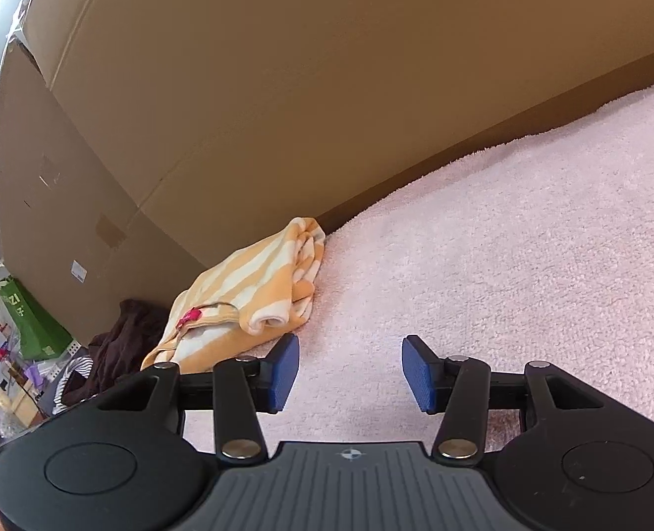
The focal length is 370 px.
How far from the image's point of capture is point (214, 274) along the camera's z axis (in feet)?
1.165

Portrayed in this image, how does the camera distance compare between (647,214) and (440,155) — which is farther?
(440,155)

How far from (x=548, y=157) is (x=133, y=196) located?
0.447 meters

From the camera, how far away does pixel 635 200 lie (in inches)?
5.03

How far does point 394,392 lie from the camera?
0.162 metres

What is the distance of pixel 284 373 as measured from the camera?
11.2 cm

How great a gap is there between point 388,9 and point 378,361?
23.3cm

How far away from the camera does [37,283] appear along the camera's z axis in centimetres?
87.3

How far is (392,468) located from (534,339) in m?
0.103

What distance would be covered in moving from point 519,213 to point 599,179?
5.3 cm

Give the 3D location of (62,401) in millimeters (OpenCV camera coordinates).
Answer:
(-554, 285, 585)

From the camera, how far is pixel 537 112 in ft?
0.772

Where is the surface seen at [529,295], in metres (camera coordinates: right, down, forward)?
(0.089, 0.014, 0.145)

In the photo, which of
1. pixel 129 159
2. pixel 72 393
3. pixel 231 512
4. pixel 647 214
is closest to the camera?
pixel 231 512

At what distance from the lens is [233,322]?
0.283 m

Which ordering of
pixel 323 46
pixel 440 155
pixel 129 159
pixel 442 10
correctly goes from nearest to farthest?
pixel 442 10 < pixel 323 46 < pixel 440 155 < pixel 129 159

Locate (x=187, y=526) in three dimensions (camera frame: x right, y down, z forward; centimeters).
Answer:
(-2.0, 3.7, 4.0)

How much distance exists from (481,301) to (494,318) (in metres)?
0.015

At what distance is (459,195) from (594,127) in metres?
0.112

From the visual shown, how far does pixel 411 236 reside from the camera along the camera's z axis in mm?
253

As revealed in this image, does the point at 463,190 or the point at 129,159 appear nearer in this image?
the point at 463,190

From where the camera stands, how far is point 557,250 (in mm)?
150

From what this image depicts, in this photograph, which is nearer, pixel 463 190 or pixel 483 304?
pixel 483 304
